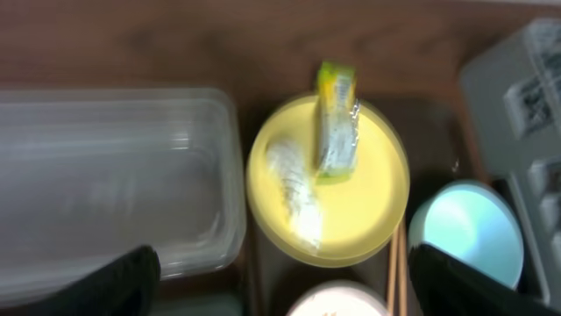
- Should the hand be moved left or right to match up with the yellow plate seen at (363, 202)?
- right
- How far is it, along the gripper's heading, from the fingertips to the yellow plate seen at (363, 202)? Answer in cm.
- roughly 20.8 centimeters
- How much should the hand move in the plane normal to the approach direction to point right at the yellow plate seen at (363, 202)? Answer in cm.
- right 9.5 centimeters, down 12.1 centimeters
